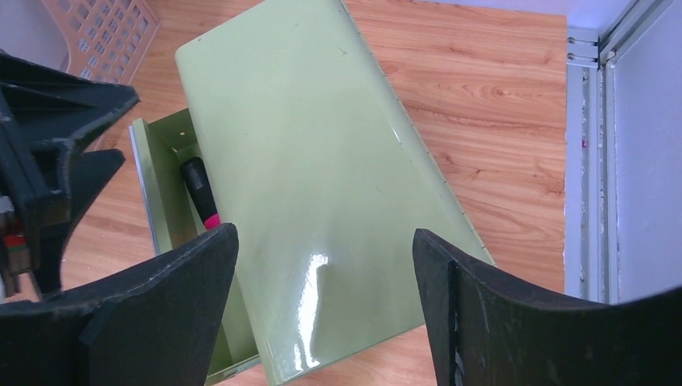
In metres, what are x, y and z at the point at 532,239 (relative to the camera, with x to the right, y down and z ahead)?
(0.221, 0.055, 0.389)

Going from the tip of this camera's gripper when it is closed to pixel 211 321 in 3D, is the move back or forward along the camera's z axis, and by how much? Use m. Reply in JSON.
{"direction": "back", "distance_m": 0.029}

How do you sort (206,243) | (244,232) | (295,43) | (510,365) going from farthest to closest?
(295,43)
(244,232)
(206,243)
(510,365)

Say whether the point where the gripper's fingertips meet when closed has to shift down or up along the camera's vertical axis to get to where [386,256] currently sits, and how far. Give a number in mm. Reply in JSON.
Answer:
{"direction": "down", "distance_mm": 21}

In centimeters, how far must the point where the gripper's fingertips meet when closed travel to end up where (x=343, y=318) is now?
7.5

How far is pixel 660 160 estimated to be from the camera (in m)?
0.385

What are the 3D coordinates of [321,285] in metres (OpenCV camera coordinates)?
(-0.010, 0.057, 0.208)

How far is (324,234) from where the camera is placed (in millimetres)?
216

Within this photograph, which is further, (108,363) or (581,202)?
(581,202)

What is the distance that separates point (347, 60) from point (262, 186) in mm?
110

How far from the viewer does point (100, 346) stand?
0.212 ft

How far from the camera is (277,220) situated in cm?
22.6

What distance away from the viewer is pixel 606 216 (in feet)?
1.399

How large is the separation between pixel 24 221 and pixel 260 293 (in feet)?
0.398

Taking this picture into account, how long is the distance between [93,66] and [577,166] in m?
0.641

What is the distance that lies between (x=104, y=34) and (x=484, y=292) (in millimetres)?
569

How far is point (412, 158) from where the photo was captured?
22.0 centimetres

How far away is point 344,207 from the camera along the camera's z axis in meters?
0.219

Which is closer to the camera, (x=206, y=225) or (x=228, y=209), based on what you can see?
(x=228, y=209)

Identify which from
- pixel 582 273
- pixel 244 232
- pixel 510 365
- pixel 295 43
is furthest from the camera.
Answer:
pixel 582 273

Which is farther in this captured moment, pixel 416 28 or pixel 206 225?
pixel 416 28

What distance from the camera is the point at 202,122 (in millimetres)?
265

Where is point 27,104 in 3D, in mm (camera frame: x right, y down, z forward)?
(-168, -47, 186)

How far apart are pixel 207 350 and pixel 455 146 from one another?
391 millimetres

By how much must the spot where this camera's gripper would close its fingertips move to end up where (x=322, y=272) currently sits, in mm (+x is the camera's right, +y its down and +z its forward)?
(-3, 31, 60)

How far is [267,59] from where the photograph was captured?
10.49 inches

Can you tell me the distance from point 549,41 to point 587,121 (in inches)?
4.96
